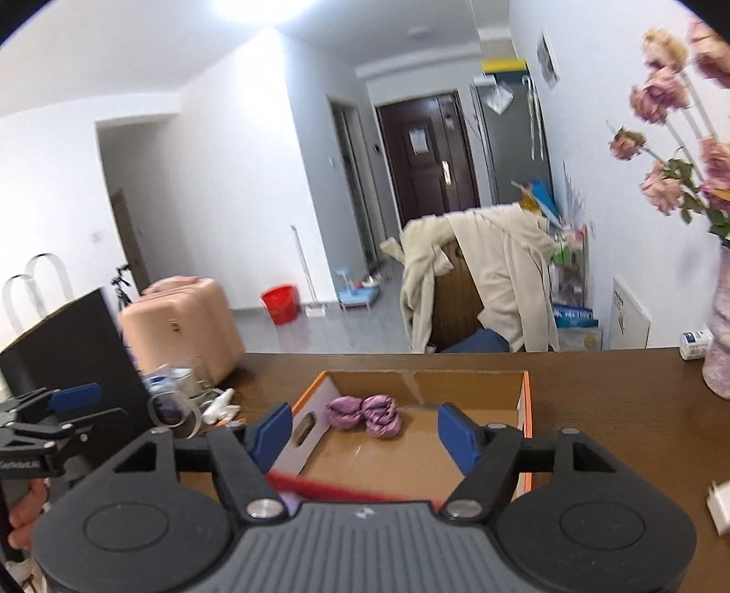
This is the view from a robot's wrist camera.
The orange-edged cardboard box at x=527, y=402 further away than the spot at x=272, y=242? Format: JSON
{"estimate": false}
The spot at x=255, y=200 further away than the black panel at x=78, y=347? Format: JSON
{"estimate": true}
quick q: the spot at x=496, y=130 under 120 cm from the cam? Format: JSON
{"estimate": false}
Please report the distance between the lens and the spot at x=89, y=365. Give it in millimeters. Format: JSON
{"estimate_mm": 445}
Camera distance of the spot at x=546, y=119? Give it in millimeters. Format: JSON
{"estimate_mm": 1977}
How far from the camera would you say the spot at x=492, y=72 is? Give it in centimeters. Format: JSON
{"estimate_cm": 213.4}
